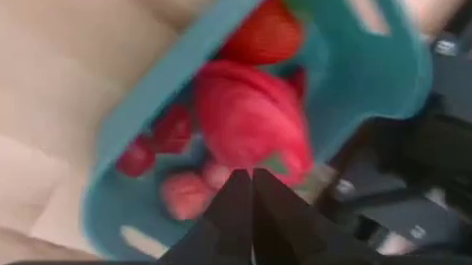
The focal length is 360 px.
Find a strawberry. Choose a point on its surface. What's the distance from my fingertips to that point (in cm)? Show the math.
Where the fingertips would meet: pixel (252, 179), depth ≈ 10.9 cm
Strawberry: pixel (266, 40), depth ≈ 15.8 cm
Forward = object depth - fingertip depth = 15.8 - 10.9 = 4.9 cm
Right of the fingertips ≈ 1.1 cm
Down from the fingertips ≈ -5.3 cm
Total distance = √(forward² + right² + down²) = √(4.9² + 1.1² + (-5.3)²) = 7.3 cm
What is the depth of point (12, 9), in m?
0.148
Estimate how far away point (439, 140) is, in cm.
20.3
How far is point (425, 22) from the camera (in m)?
0.241
